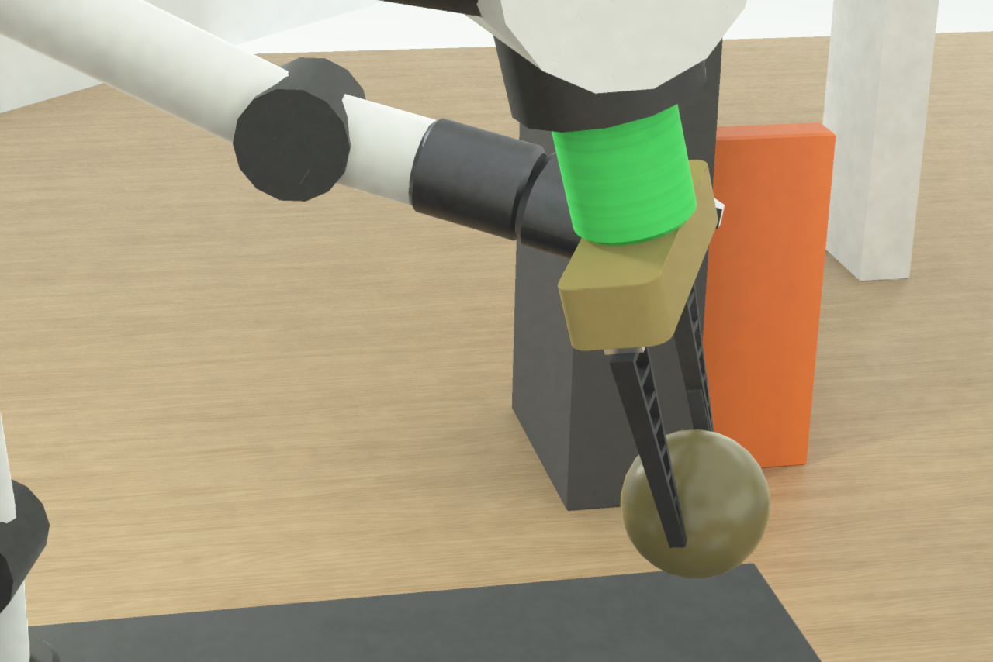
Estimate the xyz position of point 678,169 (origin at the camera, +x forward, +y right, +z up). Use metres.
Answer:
(0.796, 0.074, 0.065)

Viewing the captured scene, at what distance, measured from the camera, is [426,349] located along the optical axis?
3.57m

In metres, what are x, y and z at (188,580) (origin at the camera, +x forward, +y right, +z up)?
(2.765, -0.432, -0.351)

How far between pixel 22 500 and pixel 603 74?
1.719 ft

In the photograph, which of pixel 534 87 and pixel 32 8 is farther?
pixel 32 8

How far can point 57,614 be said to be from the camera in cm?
267.3

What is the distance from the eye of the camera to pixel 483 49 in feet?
18.52

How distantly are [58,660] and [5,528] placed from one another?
10.3 centimetres

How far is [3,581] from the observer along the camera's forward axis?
42.18 inches

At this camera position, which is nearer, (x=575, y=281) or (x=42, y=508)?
(x=575, y=281)

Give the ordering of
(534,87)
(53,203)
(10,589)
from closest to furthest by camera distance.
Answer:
(534,87) < (10,589) < (53,203)

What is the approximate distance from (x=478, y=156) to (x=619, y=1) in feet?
0.93

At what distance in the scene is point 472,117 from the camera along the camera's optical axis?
16.353 ft

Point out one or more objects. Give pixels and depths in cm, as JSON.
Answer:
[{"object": "ball", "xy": [707, 506], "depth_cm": 85.0}]

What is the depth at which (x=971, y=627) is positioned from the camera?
8.838 feet

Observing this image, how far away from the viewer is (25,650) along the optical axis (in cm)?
112.3

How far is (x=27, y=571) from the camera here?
1.10 meters

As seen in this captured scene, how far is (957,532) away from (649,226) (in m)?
2.27
